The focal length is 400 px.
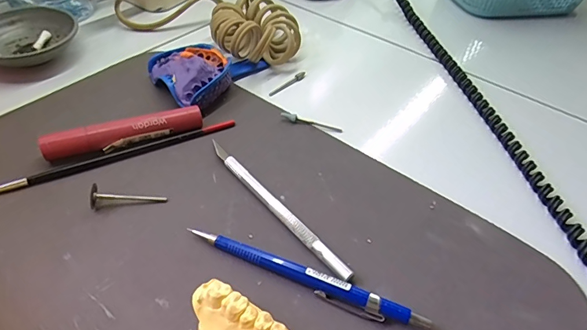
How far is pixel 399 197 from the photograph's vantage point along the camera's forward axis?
0.27m

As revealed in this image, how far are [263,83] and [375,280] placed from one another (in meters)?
0.20

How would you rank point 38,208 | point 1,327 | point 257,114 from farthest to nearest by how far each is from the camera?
point 257,114 → point 38,208 → point 1,327

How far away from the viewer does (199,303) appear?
18.9 cm

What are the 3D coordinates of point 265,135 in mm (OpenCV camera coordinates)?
(-21, -22, 301)

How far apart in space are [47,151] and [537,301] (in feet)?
1.02

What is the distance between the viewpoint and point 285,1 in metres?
0.48

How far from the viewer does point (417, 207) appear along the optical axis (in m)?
0.26

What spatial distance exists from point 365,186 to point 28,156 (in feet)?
0.76

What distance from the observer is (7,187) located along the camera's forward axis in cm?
25.1

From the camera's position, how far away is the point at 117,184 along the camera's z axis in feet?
0.85

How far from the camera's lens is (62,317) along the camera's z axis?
0.20 meters

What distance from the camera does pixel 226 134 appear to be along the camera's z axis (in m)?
0.30

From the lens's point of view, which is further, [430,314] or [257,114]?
[257,114]

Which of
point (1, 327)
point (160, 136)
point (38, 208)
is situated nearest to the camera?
point (1, 327)

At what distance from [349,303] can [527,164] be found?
178 millimetres

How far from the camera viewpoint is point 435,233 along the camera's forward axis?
9.73 inches

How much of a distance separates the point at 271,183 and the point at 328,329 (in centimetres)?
10.1

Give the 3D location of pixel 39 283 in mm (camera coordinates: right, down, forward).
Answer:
(-134, 63, 211)

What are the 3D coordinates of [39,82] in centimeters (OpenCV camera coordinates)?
(-21.7, -7.0, 34.2)

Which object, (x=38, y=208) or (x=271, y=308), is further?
(x=38, y=208)

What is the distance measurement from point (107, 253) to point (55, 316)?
1.56 inches

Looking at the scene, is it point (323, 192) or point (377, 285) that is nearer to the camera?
point (377, 285)
